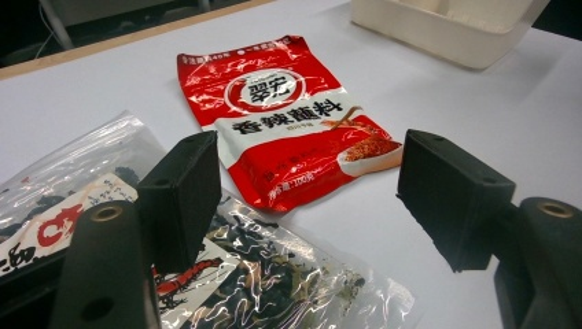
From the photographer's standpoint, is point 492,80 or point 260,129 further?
point 492,80

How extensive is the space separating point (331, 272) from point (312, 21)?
0.410 m

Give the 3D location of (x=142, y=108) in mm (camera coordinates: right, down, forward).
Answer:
(-147, -55, 293)

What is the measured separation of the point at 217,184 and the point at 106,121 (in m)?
0.232

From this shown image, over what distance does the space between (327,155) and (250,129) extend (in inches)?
2.95

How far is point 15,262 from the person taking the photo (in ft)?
0.530

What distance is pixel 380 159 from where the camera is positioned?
24.1cm

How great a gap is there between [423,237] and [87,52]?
0.466 m

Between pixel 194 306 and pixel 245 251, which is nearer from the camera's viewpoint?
pixel 194 306

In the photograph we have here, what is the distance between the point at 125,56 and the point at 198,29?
11.3 cm

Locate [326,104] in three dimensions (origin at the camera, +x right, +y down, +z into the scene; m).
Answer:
(0.035, -0.061, 0.302)

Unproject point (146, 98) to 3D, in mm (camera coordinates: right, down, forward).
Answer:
(-150, -69, 306)

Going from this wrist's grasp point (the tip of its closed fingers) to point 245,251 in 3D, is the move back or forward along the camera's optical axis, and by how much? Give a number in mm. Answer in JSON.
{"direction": "forward", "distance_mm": 65}

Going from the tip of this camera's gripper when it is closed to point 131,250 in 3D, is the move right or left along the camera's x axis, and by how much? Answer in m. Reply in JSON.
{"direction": "left", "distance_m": 0.037}

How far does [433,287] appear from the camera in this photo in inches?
7.20

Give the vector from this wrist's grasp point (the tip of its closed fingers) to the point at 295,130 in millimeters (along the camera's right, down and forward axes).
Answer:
(-1, -25, 152)

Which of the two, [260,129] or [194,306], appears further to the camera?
[260,129]

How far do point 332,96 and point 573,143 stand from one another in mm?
235

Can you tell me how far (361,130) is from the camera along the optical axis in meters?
0.261

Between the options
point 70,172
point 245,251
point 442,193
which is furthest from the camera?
point 70,172

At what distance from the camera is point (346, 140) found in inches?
9.90

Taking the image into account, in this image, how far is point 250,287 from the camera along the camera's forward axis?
0.157m

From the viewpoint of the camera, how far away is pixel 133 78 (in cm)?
33.1

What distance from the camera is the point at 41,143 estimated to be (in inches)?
10.04

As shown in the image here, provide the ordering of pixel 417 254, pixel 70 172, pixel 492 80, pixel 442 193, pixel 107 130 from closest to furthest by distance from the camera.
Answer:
pixel 442 193 < pixel 417 254 < pixel 70 172 < pixel 107 130 < pixel 492 80

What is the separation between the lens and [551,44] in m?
0.438

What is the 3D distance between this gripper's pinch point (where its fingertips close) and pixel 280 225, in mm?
96
